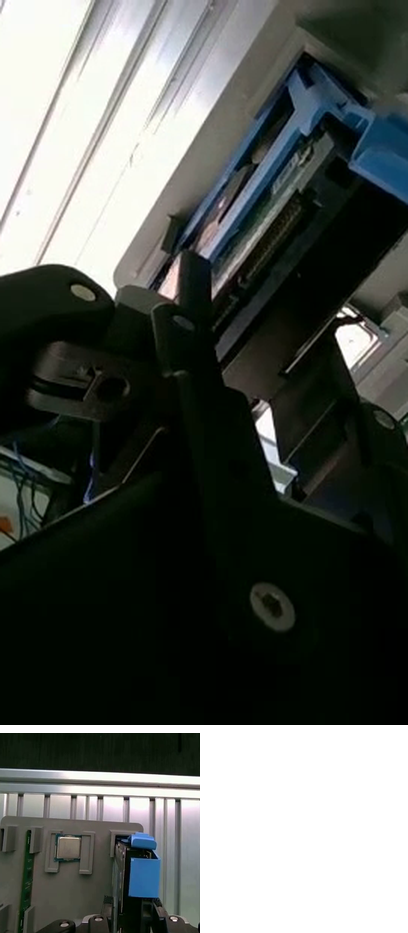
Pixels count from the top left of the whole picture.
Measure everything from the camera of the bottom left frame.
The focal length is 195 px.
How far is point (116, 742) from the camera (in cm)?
113.4
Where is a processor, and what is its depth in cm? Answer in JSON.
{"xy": [67, 847], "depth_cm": 26.5}
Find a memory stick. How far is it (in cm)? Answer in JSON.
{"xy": [26, 888], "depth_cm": 25.2}
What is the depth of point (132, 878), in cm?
12.6
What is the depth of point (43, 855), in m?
0.27
